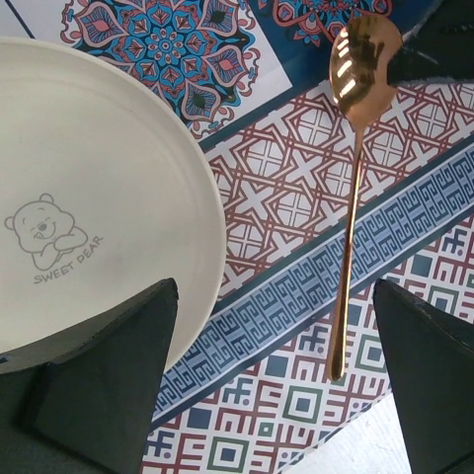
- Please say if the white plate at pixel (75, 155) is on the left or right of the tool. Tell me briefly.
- Confirmed: left.
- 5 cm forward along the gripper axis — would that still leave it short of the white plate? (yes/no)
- Yes
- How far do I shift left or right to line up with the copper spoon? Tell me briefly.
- 4.7 cm to the right, approximately.
